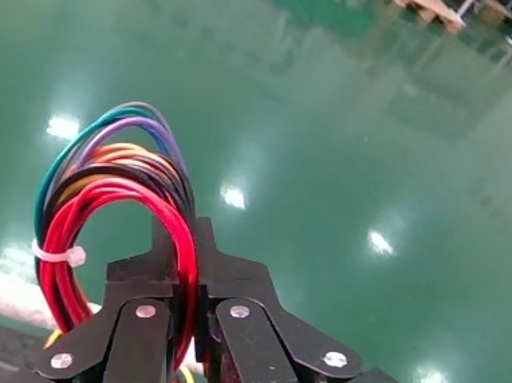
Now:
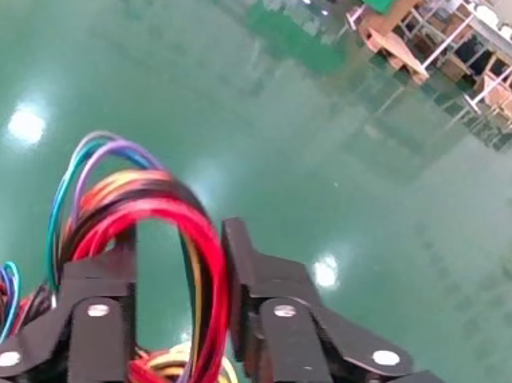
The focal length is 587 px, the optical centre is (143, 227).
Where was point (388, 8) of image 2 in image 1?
out of view
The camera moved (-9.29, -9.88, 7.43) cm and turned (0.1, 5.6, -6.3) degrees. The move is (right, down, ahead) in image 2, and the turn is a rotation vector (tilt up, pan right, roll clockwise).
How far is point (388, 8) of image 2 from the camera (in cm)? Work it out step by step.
In image 1: out of view, so can't triangulate
Estimated depth ≈ 441.8 cm
